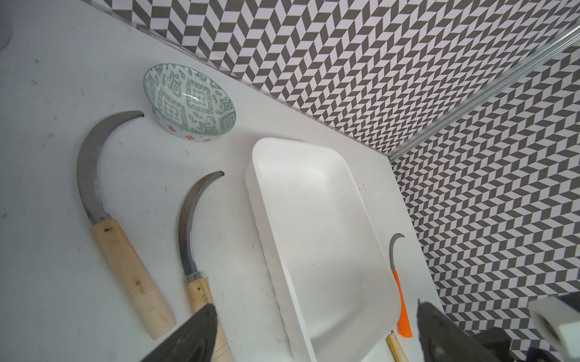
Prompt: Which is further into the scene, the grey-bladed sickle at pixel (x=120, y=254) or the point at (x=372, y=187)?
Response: The point at (x=372, y=187)

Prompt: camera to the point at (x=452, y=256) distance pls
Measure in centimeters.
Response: 73.6 centimeters

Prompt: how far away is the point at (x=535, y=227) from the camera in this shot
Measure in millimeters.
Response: 593 millimeters

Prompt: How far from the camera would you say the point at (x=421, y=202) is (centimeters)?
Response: 82.9 centimeters

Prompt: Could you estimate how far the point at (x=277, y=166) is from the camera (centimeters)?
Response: 43.6 centimeters

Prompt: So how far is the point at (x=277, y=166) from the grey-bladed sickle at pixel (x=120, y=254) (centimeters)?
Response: 28.5 centimeters

